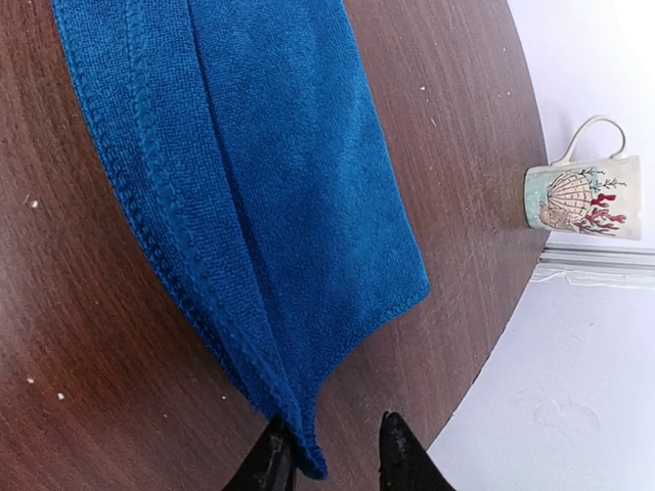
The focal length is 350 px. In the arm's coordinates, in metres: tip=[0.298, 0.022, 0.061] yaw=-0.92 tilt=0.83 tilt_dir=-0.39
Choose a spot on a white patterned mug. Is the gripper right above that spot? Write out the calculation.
White patterned mug: at (592, 198)
Going straight down, the gripper lands at: (265, 387)
Error right in the picture ≈ 0.328 m
Error up in the picture ≈ 0.089 m
Picture right, in the arm's axes = (cos(yaw), sin(yaw)) = (cos(-0.92), sin(-0.92)) = (0.606, -0.796)
Picture up, in the arm's axes = (-sin(yaw), cos(yaw)) = (0.796, 0.606)
Move = error right × picture right + error up × picture up = 0.328 × (0.606, -0.796) + 0.089 × (0.796, 0.606) = (0.270, -0.207) m
Goal = tip + move = (0.298, 0.022) + (0.270, -0.207) = (0.568, -0.185) m
Distance to move = √(0.270² + (-0.207)²) = 0.340 m
Lined up (within 0.02 m)? 0.340 ≥ 0.02, so no
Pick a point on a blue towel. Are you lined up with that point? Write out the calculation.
Blue towel: at (230, 115)
Going straight down, the gripper lands at: (265, 387)
Error right in the picture ≈ -0.008 m
Error up in the picture ≈ 0.102 m
Picture right, in the arm's axes = (cos(yaw), sin(yaw)) = (cos(-0.92), sin(-0.92)) = (0.606, -0.796)
Picture up, in the arm's axes = (-sin(yaw), cos(yaw)) = (0.796, 0.606)
Move = error right × picture right + error up × picture up = -0.008 × (0.606, -0.796) + 0.102 × (0.796, 0.606) = (0.076, 0.068) m
Goal = tip + move = (0.298, 0.022) + (0.076, 0.068) = (0.374, 0.090) m
Distance to move = √(0.076² + 0.068²) = 0.102 m
Lined up (within 0.02 m)? 0.102 ≥ 0.02, so no
